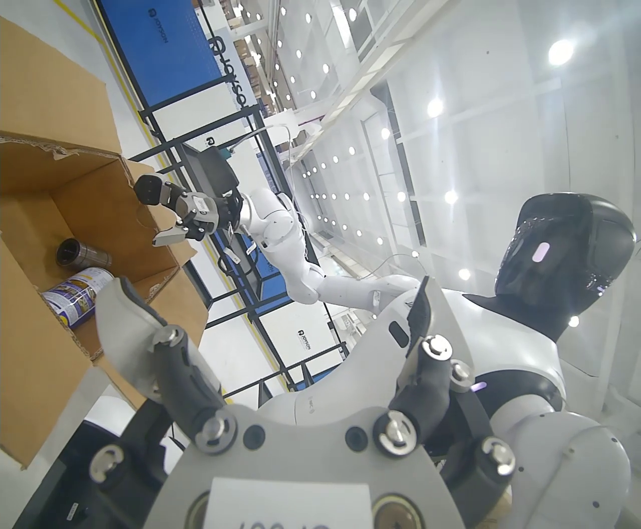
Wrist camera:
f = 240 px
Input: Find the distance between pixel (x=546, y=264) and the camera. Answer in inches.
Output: Maybe 15.4 in.
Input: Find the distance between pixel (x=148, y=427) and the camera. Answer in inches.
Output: Maybe 3.0 in.
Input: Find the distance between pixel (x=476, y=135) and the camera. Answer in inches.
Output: Maybe 168.2 in.
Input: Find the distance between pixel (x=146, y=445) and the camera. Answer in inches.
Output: Maybe 2.9 in.
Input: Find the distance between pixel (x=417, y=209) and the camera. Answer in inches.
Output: Maybe 228.4 in.
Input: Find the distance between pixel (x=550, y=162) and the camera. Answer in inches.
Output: Maybe 164.2 in.
